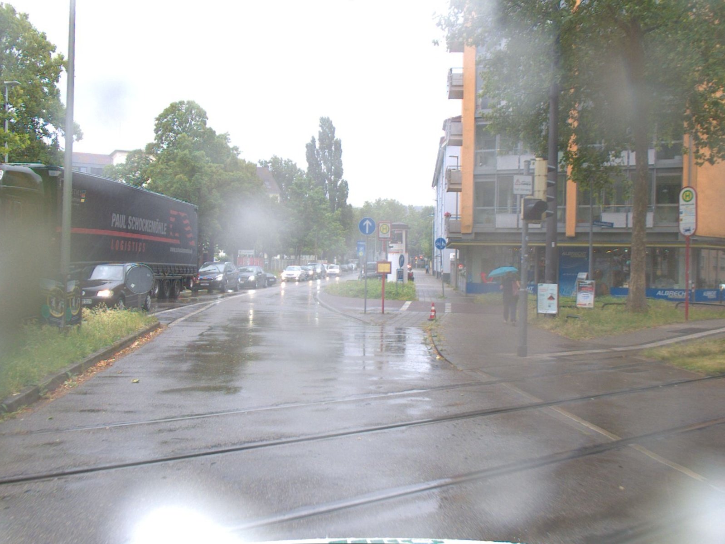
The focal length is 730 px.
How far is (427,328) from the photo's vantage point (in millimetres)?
19475

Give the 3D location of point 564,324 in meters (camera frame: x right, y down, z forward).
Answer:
(5.40, 1.34, 19.64)

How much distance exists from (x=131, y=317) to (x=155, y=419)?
8044mm

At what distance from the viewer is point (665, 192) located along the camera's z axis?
38941 mm

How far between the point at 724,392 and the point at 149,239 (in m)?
22.6

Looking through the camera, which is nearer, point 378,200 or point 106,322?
point 106,322

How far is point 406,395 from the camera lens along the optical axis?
913cm

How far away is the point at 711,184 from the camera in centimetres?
3536

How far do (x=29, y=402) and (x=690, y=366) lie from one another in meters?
10.2

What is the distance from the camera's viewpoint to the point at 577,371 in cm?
1172

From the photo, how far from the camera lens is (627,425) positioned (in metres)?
7.71

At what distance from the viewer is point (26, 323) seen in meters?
12.4

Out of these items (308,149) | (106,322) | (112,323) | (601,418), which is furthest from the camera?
(308,149)

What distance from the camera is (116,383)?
9.27 m

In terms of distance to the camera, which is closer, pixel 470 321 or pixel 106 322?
pixel 106 322

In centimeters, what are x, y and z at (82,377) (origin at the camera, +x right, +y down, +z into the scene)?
(-373, 135, 969)

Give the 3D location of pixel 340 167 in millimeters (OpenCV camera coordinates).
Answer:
(-746, -3370, 24779)

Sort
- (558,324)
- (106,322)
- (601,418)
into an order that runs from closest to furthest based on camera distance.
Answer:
1. (601,418)
2. (106,322)
3. (558,324)

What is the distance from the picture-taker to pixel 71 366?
969 cm

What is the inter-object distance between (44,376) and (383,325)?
12846mm

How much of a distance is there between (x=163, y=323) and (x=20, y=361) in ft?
29.9

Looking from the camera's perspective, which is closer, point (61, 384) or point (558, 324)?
point (61, 384)

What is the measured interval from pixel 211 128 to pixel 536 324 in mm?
49412
